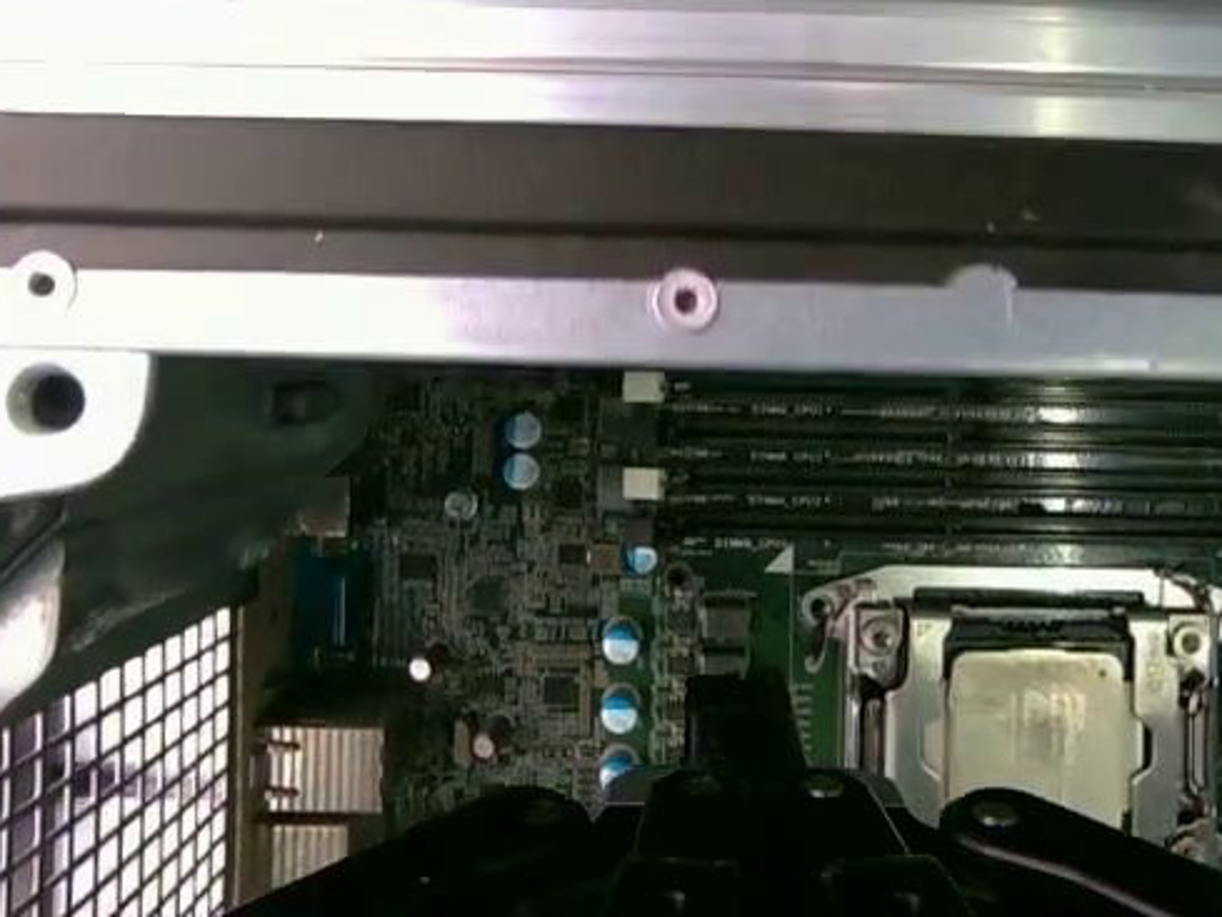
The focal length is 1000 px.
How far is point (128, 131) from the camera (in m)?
0.075
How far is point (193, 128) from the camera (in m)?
0.075
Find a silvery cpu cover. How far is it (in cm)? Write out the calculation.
Location: (1023, 598)
Opposite edges: (805, 671), (1213, 711)
Span in pixels = √((1213 - 805)² + (711 - 671)²) = 410 px
Real span ≈ 9.1 cm
Distance = focal length · real span / span in pixels = 1000 · 9.1 / 410 = 22.2 cm
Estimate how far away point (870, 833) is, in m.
0.101
